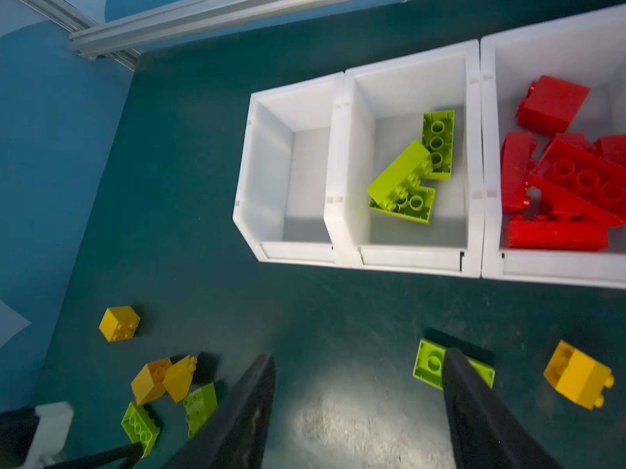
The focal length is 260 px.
[request] Which way, and how far, should the hand shift sideways to be centered on the green brick located at (x=437, y=121) (meters)? Roughly is fine.
[reply] 0.09 meters to the right.
[request] Align with the yellow lego located at (x=578, y=375): left or right?
[reply] Right!
[request] Tell me how much farther the gripper must advance to line up with the yellow lego located at (x=578, y=375). Give it in meters. Roughly is fine.
[reply] 0.06 meters from the fingertips.
[request] What vertical correction in the tool frame aligns the tool tip with the green brick located at (x=437, y=121) (meters)? Roughly is fine.
[reply] About 0.06 meters up.
[request] Along the gripper's forward direction, how far do the fingertips have left to the green brick located at (x=437, y=121) (meters)? Roughly is fine.
[reply] 0.22 meters forward.
